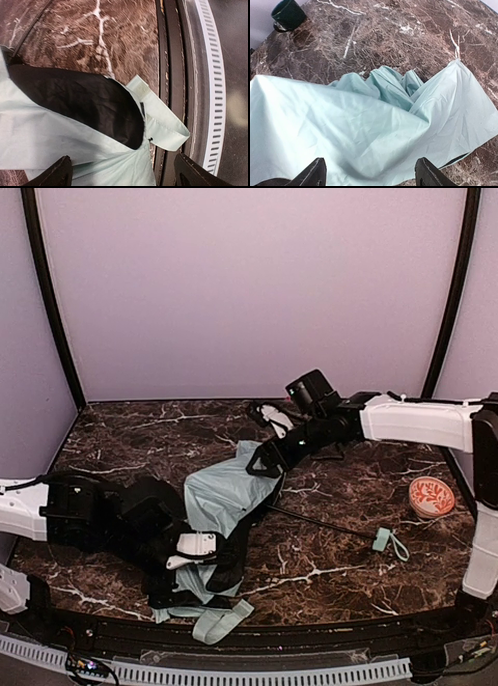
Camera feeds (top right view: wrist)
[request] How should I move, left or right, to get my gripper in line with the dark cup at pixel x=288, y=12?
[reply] Left
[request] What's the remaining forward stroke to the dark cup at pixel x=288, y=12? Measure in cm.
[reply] 33.2 cm
